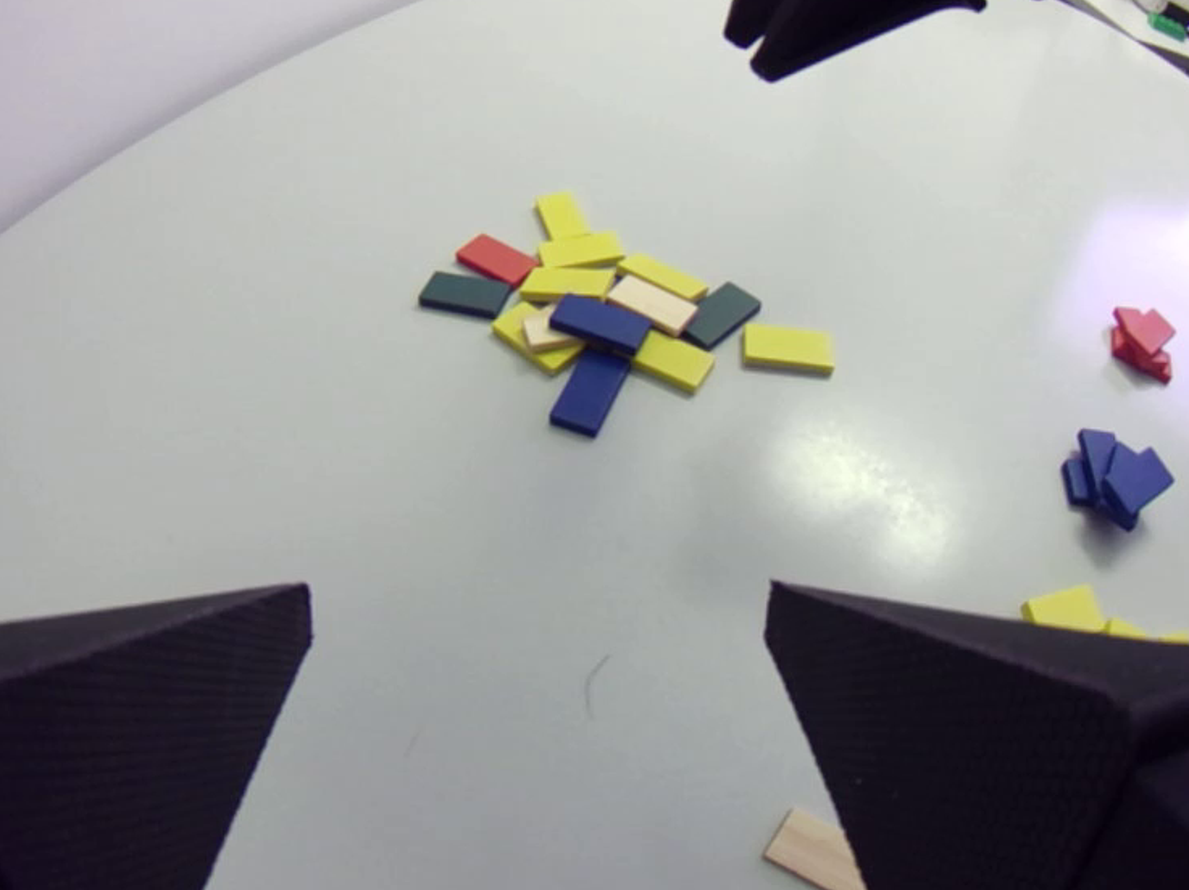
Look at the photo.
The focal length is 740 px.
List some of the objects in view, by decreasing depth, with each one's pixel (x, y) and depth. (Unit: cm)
- yellow block: [560, 216]; 38.8 cm
- red block: [484, 253]; 37.2 cm
- yellow block: [602, 247]; 37.0 cm
- dark green block: [476, 295]; 35.2 cm
- yellow block: [544, 284]; 35.0 cm
- natural wooden block: [668, 313]; 32.9 cm
- blue block: [602, 323]; 32.0 cm
- yellow block: [781, 347]; 31.7 cm
- yellow block: [675, 361]; 31.6 cm
- blue block: [583, 405]; 30.6 cm
- red block: [1147, 328]; 29.6 cm
- yellow block: [1075, 608]; 22.1 cm

